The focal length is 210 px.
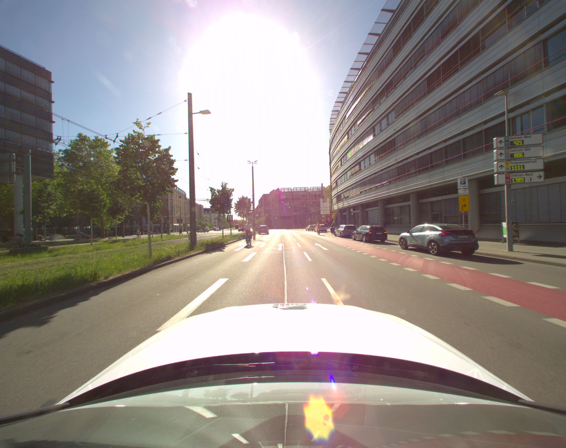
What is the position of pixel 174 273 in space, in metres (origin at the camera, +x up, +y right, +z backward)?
(-1.62, -3.63, -6.82)

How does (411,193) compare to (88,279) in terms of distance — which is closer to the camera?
(88,279)

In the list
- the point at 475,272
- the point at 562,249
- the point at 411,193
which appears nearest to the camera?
the point at 475,272

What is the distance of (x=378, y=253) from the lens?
10.8 metres

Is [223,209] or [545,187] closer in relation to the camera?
[545,187]

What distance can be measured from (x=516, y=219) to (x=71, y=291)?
21.1 metres

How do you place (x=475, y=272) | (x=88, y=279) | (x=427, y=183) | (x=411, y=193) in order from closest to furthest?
(x=88, y=279)
(x=475, y=272)
(x=427, y=183)
(x=411, y=193)

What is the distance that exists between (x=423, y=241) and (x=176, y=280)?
11.3 metres

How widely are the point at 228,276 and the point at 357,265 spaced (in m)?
4.60

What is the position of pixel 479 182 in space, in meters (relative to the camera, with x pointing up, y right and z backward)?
(2.93, 14.06, -15.50)

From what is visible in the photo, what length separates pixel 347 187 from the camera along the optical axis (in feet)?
123

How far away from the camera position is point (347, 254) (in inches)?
429

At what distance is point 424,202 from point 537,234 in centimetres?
965

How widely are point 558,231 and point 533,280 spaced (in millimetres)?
9815

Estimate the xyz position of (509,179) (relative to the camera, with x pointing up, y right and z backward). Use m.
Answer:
(1.95, 10.24, -9.75)

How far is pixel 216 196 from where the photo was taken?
2022 cm

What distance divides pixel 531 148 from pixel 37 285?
58.7ft

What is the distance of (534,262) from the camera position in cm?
780

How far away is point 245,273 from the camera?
6805mm

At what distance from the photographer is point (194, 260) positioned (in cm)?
966

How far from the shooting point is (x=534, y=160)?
378 inches

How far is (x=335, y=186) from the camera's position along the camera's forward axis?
4545cm

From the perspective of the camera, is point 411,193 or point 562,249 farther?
point 411,193
